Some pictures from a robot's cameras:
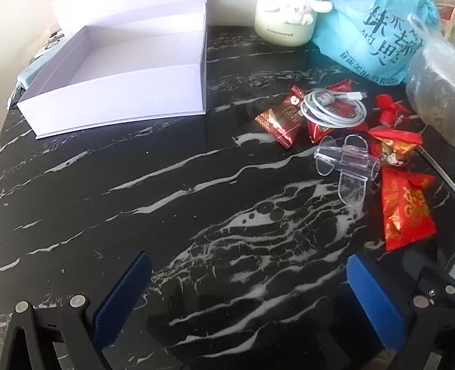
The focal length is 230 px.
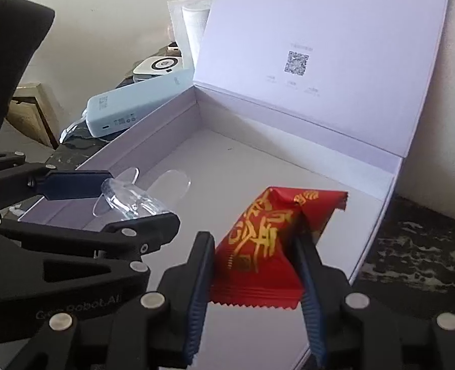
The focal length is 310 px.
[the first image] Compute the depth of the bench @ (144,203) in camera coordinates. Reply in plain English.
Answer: That's 0.181 m.
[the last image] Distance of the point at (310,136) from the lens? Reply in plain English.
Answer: 0.261 m or so.
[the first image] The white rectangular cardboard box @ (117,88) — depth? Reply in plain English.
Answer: The camera is 0.190 m from the white rectangular cardboard box @ (117,88).
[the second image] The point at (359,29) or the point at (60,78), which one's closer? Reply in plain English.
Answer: The point at (359,29) sits closer.
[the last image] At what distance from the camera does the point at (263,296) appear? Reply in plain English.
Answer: The camera is 0.100 m from the point at (263,296).
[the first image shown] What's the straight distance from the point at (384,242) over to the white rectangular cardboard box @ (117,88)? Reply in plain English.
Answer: 0.274 m
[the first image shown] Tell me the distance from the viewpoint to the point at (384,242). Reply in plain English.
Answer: Roughly 0.159 m from the viewpoint.
